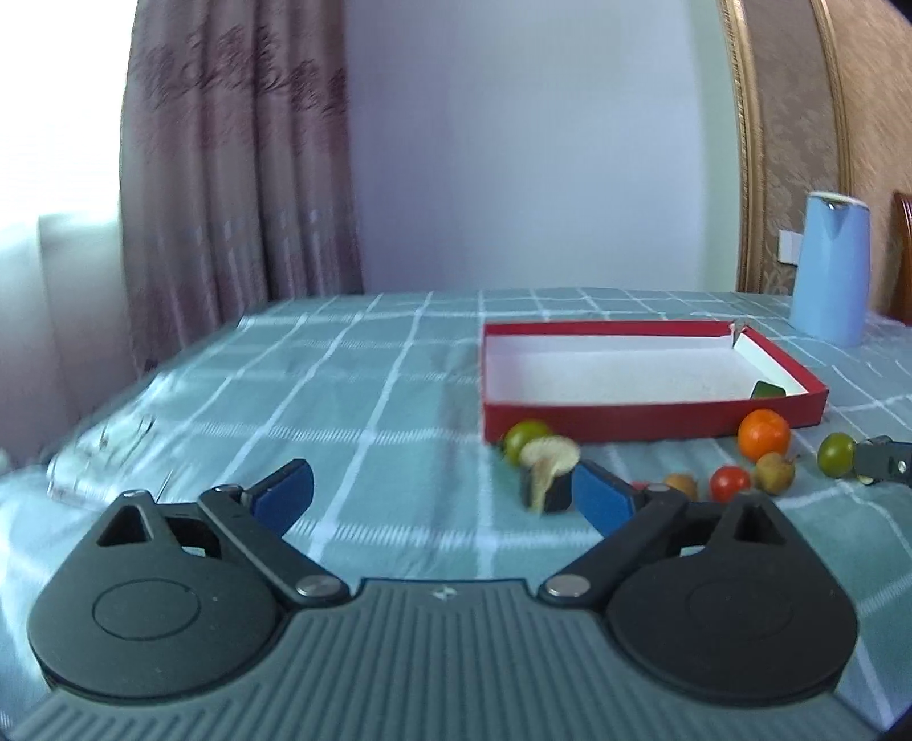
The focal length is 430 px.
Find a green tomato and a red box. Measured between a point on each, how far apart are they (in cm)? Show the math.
Green tomato: at (527, 431), depth ≈ 26.1 cm
Red box: at (603, 382), depth ≈ 38.2 cm
Gap in the image plane ≈ 10.0 cm
Depth gap = 38.2 - 26.1 = 12.1 cm
Distance = sqrt(gap in the image plane^2 + depth gap^2) = sqrt(10.0^2 + 12.1^2) = 15.7 cm
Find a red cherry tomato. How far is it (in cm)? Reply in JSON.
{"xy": [729, 479], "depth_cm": 20.9}
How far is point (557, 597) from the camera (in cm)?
5.8
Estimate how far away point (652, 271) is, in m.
1.14
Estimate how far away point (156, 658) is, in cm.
3.6
